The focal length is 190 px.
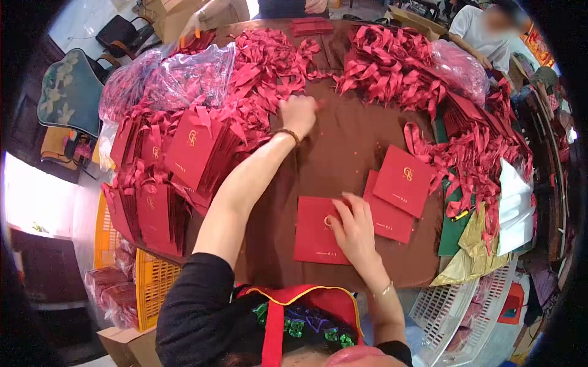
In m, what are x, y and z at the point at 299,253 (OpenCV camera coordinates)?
(0.010, 0.144, 0.384)

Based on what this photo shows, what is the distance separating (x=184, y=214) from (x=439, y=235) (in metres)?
0.647

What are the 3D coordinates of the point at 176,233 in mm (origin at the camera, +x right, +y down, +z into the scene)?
(-284, 115, 380)

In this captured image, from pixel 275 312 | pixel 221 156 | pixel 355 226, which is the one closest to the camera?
pixel 275 312

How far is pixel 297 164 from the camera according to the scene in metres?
0.430

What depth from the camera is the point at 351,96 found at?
1.508 ft

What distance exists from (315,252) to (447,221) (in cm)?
35.9

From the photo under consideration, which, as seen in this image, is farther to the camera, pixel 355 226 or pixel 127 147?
pixel 127 147

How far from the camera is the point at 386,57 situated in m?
0.343

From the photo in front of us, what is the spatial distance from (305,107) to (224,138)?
0.582 feet

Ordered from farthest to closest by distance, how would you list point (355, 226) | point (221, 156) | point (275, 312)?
point (221, 156)
point (355, 226)
point (275, 312)

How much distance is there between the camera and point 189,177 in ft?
1.103

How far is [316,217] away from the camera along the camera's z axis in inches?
15.39

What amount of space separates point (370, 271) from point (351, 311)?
0.283 ft

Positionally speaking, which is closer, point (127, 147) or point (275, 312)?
point (275, 312)

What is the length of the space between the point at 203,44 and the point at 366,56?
2.166 ft

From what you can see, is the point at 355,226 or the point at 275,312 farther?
the point at 355,226

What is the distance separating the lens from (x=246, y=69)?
1.439 ft

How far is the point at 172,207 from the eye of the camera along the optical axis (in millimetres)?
368

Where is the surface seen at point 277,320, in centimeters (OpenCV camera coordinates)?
(-2.3, 19.0, 21.5)

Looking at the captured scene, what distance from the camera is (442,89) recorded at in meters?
0.349

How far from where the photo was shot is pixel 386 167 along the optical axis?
1.314 ft

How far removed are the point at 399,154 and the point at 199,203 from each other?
1.548ft
